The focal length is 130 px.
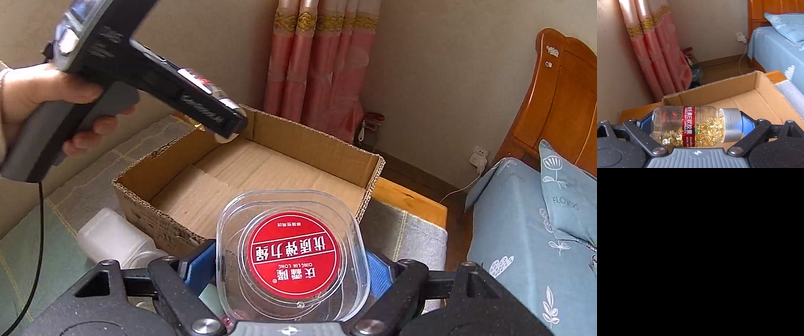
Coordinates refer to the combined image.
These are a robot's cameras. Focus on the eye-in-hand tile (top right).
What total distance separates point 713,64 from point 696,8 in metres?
0.639

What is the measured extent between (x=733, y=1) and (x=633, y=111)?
1238 mm

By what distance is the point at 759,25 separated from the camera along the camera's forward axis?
3.461 feet

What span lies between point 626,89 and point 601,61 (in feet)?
0.544

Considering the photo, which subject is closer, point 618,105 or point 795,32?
point 618,105

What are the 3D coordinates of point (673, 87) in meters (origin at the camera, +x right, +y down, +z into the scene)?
(-0.150, 0.020, 0.713)

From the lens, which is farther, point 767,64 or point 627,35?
point 767,64

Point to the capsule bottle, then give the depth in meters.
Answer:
(695,127), 0.110 meters

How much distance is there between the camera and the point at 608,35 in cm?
36.2

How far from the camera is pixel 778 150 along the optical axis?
5.4 centimetres

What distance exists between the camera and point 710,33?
1.230 metres

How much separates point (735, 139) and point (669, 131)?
6.2cm

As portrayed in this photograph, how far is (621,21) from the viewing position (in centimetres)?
46.2

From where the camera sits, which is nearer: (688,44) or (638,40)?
(638,40)

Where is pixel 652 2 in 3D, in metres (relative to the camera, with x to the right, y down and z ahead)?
(-0.219, -0.380, 0.497)

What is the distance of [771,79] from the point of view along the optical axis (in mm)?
386

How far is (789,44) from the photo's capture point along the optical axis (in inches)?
30.21

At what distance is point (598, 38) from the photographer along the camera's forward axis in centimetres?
30.2
